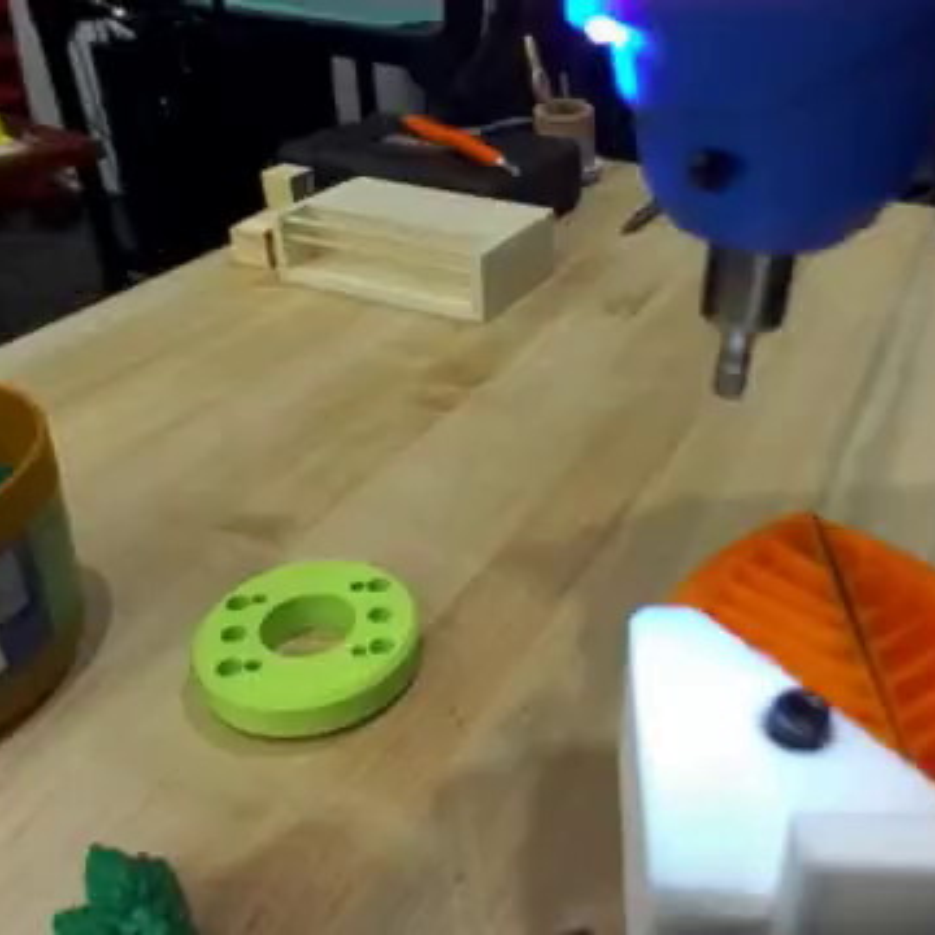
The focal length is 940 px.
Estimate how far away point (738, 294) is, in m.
0.119
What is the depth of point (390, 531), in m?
0.471
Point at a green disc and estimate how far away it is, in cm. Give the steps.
Position in the image: (310, 640)
Edges: (193, 649), (416, 649)
Size in pixels = 416 − 193 = 223 px
Real size ≈ 8.7 cm
Distance = focal length × real size ÷ size in pixels = 940 × 8.7 ÷ 223 = 36.7 cm
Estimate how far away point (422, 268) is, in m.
0.692
